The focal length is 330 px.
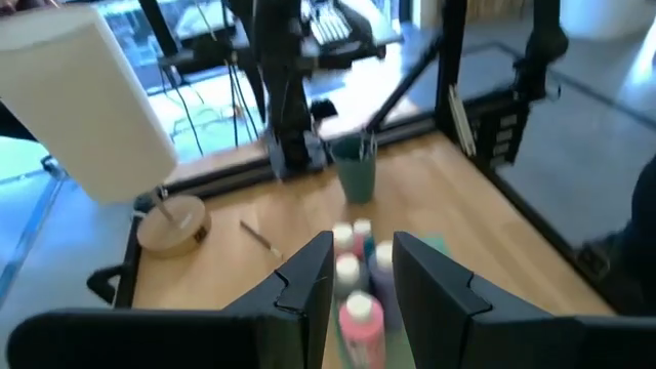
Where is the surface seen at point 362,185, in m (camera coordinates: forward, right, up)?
(0.634, 0.059, 0.005)

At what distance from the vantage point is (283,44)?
1.294 feet

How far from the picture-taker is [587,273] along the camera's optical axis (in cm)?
49.4

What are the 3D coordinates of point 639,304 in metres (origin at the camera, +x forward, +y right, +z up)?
(0.451, 0.422, -0.161)

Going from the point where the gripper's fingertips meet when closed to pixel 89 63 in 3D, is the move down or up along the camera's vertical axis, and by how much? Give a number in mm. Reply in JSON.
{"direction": "up", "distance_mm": 172}

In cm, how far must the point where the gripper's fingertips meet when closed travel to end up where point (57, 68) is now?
45.6

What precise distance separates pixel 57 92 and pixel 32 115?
0.163 ft

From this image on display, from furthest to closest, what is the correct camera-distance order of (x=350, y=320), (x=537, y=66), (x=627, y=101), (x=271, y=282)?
(x=627, y=101) → (x=537, y=66) → (x=350, y=320) → (x=271, y=282)

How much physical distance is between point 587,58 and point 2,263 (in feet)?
13.88

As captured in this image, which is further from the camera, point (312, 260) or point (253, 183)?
point (253, 183)

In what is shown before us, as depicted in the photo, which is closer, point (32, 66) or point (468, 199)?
point (32, 66)

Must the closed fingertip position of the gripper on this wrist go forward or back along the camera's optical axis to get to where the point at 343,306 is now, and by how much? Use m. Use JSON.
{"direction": "forward", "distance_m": 0.263}

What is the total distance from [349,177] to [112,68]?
399 mm

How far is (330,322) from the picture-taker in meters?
0.51

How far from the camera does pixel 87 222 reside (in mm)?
2025

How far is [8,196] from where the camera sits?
232.7 cm

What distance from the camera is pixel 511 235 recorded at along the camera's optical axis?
0.57m

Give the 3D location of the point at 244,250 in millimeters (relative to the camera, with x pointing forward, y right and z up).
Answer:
(633, -165, -120)

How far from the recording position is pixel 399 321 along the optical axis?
47.1 cm

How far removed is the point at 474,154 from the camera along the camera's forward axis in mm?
731

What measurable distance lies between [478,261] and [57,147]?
0.65m

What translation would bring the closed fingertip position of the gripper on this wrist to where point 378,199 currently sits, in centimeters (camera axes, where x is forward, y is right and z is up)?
(57.0, 8.7, -0.5)

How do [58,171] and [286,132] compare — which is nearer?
[286,132]

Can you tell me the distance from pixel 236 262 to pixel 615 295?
23.59 inches

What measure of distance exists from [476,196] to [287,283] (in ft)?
2.13

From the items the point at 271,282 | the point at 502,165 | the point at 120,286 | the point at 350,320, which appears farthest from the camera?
the point at 502,165

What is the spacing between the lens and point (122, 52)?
1.497 ft
